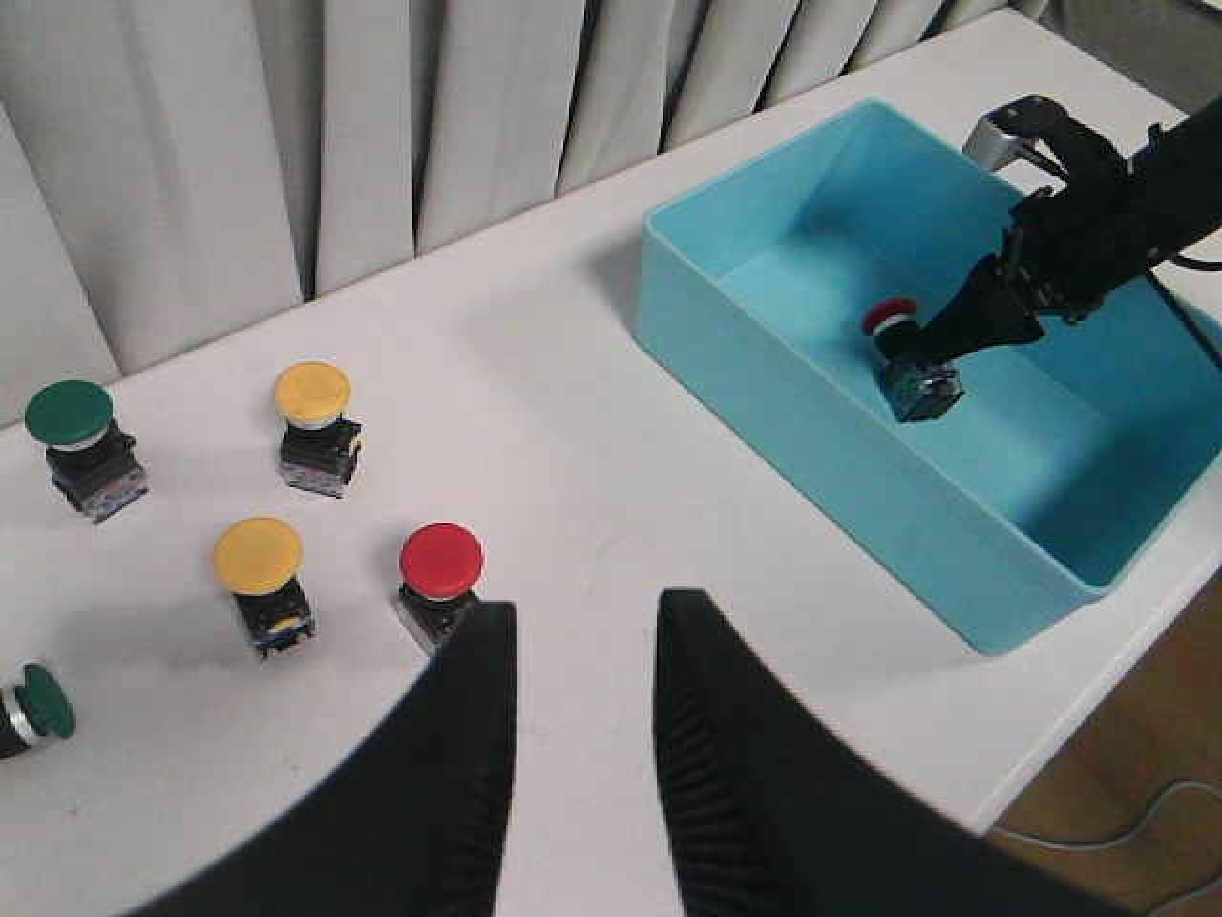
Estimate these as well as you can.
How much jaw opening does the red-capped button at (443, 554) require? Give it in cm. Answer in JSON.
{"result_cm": 3.8}

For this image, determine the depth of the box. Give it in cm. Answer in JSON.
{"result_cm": 46.7}

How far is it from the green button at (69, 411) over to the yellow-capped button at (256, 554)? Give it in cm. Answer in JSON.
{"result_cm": 12.5}

